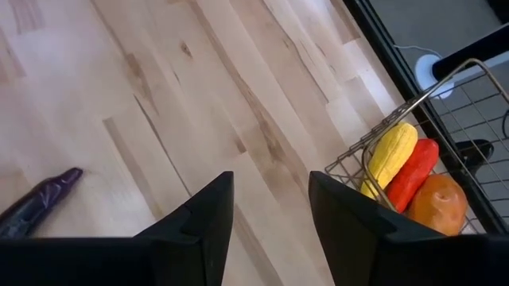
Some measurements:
From the camera's view, which of the two is not the rightmost: the yellow corn cob or the dark purple eggplant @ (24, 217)? Answer: the dark purple eggplant
Suppose the yellow corn cob gets bumped rightward in the photo. Does that move it toward the centre? Answer: no
If the camera's view of one object were obstructed by the other after lining them up, which would be doing the obstructing, the dark purple eggplant or the yellow corn cob? Answer: the dark purple eggplant
Where should a text box go to avoid covering the dark purple eggplant, left or right? Answer: right
Working up from the photo's lower edge, would the dark purple eggplant be met sooner than the yellow corn cob? Answer: yes
